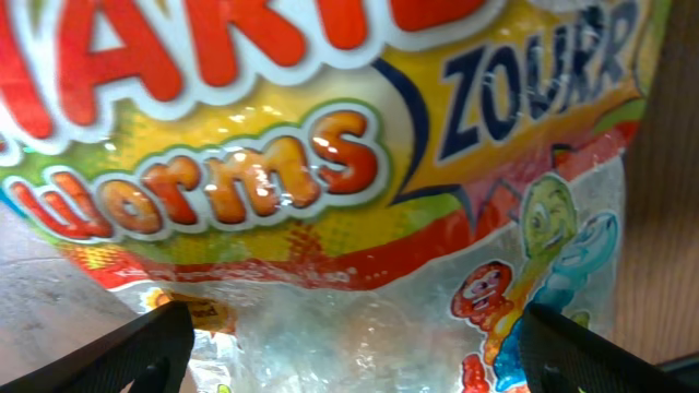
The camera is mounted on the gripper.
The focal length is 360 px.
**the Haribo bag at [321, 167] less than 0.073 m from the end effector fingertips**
yes

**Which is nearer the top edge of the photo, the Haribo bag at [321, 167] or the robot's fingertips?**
the Haribo bag at [321, 167]

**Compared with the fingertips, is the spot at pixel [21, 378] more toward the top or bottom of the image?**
bottom

